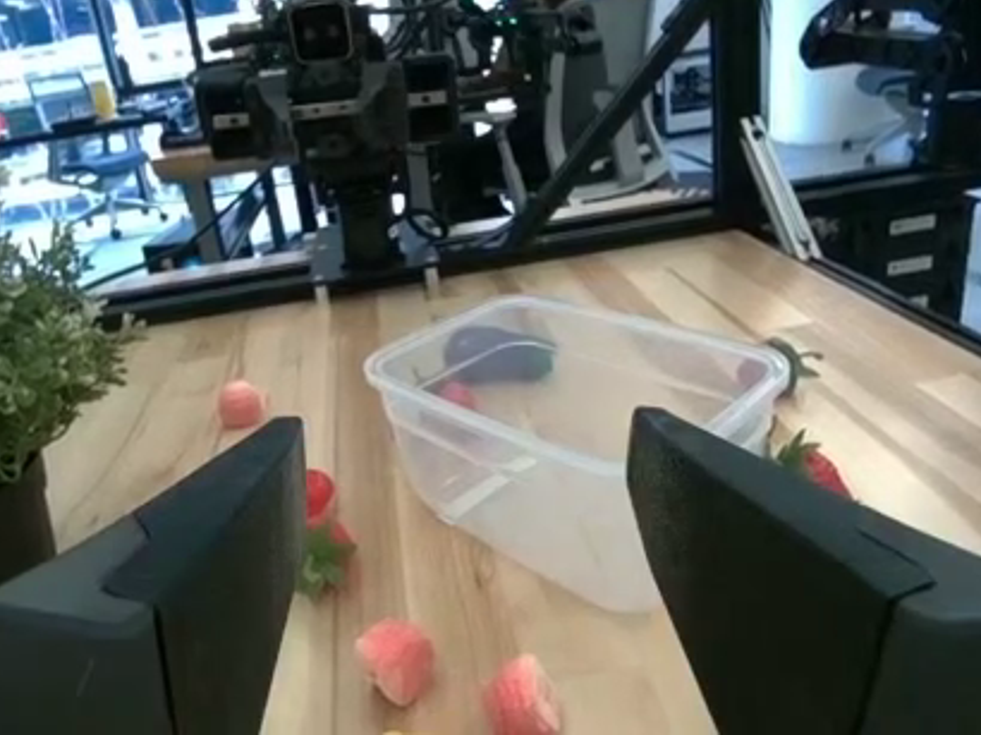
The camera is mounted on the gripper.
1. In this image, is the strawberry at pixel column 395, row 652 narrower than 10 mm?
Nope
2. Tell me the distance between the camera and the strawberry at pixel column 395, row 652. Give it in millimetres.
295 mm.
